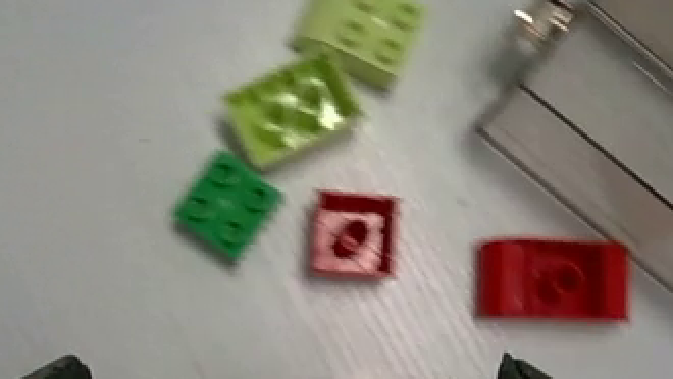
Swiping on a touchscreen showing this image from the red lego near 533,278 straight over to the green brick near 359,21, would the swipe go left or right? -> Left
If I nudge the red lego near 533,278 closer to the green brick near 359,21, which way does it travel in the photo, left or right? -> Left
